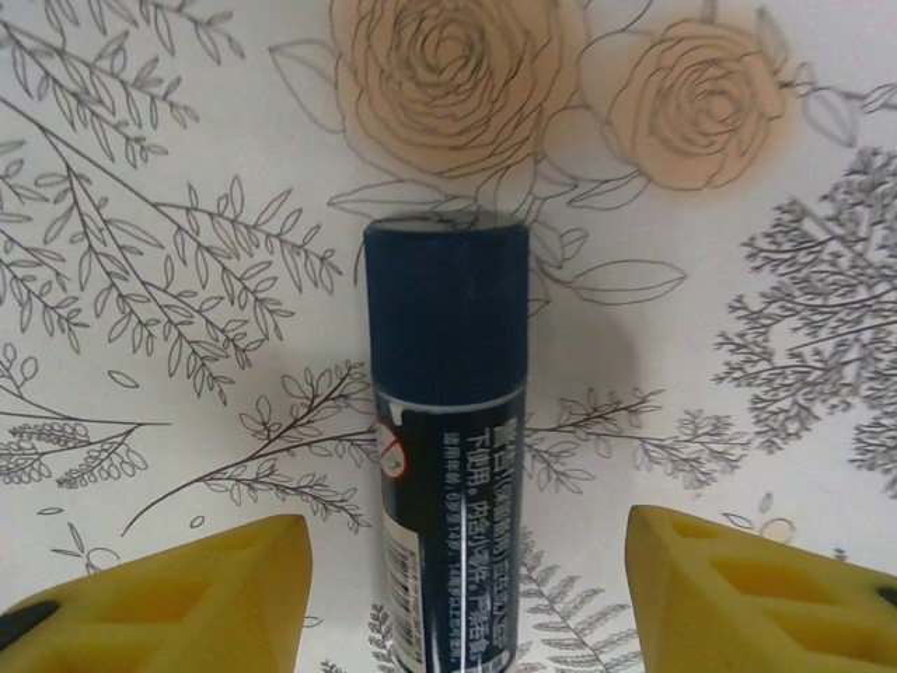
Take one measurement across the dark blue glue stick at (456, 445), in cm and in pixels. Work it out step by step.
Real span ≈ 2.3 cm
Edges: (377, 445), (523, 445)
Apparent span = 523 − 377 = 146 px
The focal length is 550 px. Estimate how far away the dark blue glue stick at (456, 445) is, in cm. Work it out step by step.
Distance from the camera = focal length × real span ÷ apparent span = 550 × 2.3 ÷ 146 = 8.7 cm
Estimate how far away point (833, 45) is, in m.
0.09
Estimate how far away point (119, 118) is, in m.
0.09
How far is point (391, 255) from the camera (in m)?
0.07
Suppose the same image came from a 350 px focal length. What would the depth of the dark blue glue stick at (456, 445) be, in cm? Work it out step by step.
Distance from the camera = focal length × real span ÷ apparent span = 350 × 2.3 ÷ 146 = 5.5 cm
